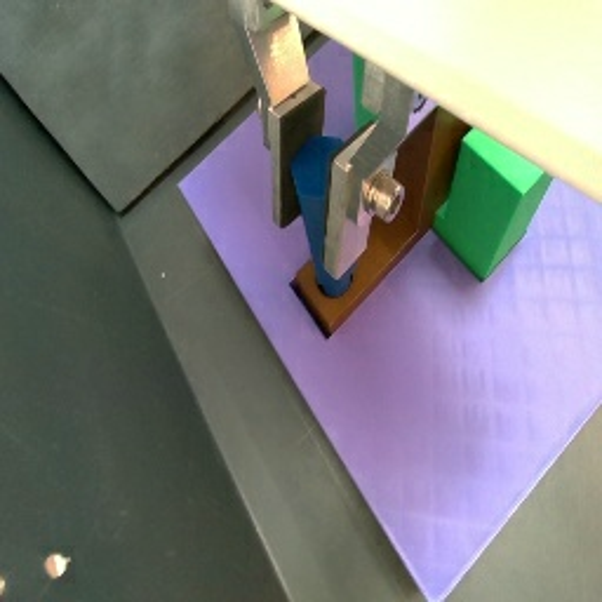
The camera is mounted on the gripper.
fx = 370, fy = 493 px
Not the pixel distance, the real one: how far is point [530, 149] from point [440, 74] (cm)? 1.8 cm
Estimate how far from the lens point [530, 149] is. (in cm) 6.1 cm
What is the direct line distance between point [179, 410] and point [283, 426] (cm)? 6.7 cm
